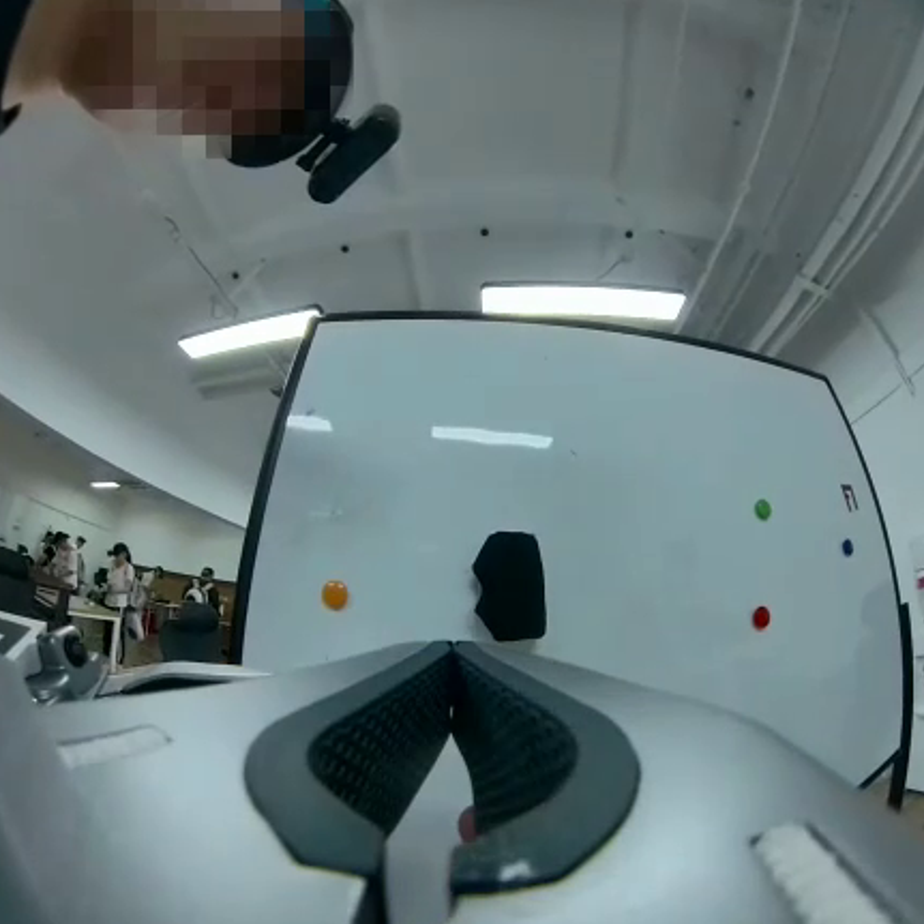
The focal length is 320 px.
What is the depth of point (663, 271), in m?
2.046
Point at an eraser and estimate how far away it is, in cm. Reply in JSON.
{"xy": [507, 586], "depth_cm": 31.8}
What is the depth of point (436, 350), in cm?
48.8
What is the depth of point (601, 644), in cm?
32.4
